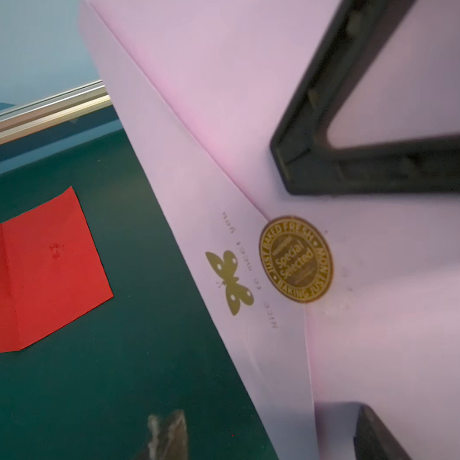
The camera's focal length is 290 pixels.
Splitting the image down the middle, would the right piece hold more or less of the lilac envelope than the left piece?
More.
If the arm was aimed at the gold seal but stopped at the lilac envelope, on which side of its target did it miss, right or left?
Right.
